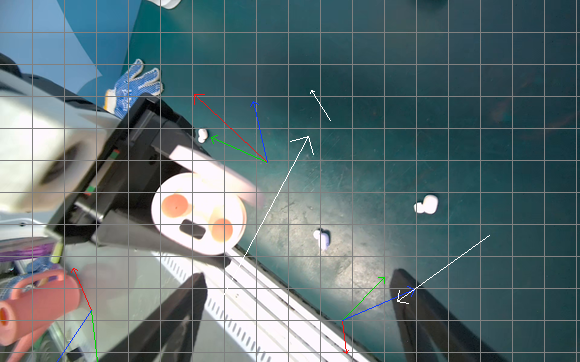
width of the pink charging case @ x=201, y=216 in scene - 5.3 centimeters.
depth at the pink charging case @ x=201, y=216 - 11.8 centimeters.
